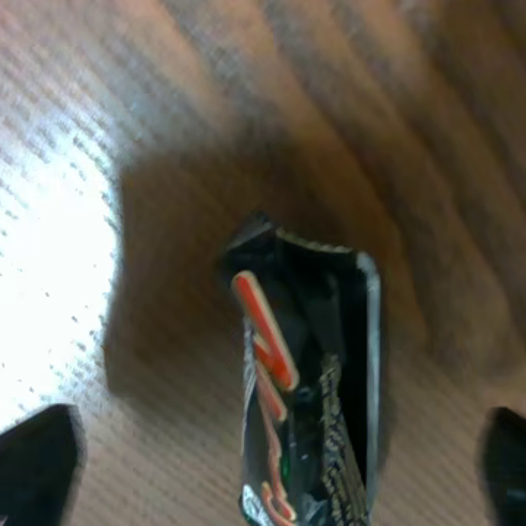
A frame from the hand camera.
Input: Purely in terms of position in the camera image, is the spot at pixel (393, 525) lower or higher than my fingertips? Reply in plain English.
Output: The spot at pixel (393, 525) is lower in the camera image.
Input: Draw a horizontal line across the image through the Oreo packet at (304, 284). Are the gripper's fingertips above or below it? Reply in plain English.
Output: In the image, the gripper's fingertips are below the Oreo packet at (304, 284).
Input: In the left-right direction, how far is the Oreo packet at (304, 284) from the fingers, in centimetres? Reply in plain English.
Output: To be in line with the Oreo packet at (304, 284), the fingertips should slide 0.5 centimetres to the right.
